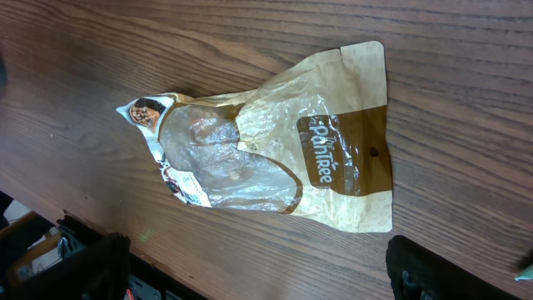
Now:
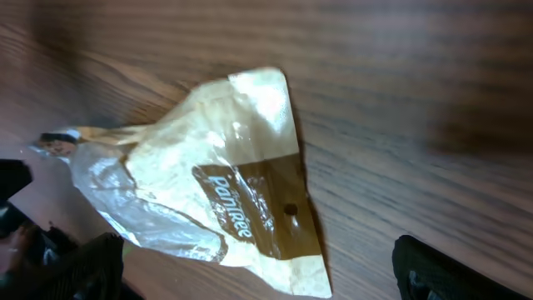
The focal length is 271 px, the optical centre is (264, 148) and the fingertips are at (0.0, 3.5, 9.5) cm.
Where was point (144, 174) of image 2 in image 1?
[252, 127]
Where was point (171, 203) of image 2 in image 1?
[269, 153]
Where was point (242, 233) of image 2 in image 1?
[323, 179]
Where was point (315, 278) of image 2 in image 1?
[381, 213]
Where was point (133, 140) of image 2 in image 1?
[233, 102]
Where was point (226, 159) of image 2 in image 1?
[332, 110]
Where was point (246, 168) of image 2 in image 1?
[348, 117]
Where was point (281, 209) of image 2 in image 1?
[368, 152]
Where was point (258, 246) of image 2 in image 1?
[336, 189]
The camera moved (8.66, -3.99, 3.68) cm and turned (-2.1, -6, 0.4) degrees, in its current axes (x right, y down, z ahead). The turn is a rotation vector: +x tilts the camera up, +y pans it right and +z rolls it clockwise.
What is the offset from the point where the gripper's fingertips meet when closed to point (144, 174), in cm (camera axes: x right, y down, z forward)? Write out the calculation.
Match in image 1: (252, 127)
Lens distortion: small
With the camera's turn undone = (252, 127) rotated by (2.1, 6, -0.4) degrees = (280, 117)
Parallax in x = 280 - 144 = 136 px
Pixels from centre = 280 - 264 = 16 px
Depth = (focal length * move right - pixels from centre * move ahead) / parallax = (271 * 8.66 - 16 * 3.68) / 136 = (2346.86 - 58.88) / 136 = 2287.98 / 136 = 16.8 cm
Right of the camera = (x - centre x) * depth / focal length = (144 - 264) * 16.8 / 271 = -7.4 cm
Down from the camera = (y - centre y) * depth / focal length = (174 - 148) * 16.8 / 271 = 1.6 cm
From the fingertips = (right, down, depth) - fingertips = (-7.4, 1.6, 16.8) - (0.0, 3.5, 9.5) = (-7.4, -1.9, 7.3) cm
Between the fingers? no
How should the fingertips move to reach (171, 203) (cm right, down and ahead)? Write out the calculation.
Match in image 1: (269, 153)
Lens distortion: small
With the camera's turn undone = (269, 153) rotated by (2.1, 6, -0.4) degrees = (298, 143)
Parallax in x = 298 - 171 = 127 px
Pixels from centre = 298 - 264 = 34 px
Depth = (focal length * move right - pixels from centre * move ahead) / parallax = (271 * 8.66 - 34 * 3.68) / 127 = (2346.86 - 125.12) / 127 = 2221.74 / 127 = 17.5 cm
Right of the camera = (x - centre x) * depth / focal length = (171 - 264) * 17.5 / 271 = -6.0 cm
Down from the camera = (y - centre y) * depth / focal length = (203 - 148) * 17.5 / 271 = 3.6 cm
From the fingertips = (right, down, depth) - fingertips = (-6.0, 3.6, 17.5) - (0.0, 3.5, 9.5) = (-6.0, 0.1, 8.0) cm
Between the fingers? no
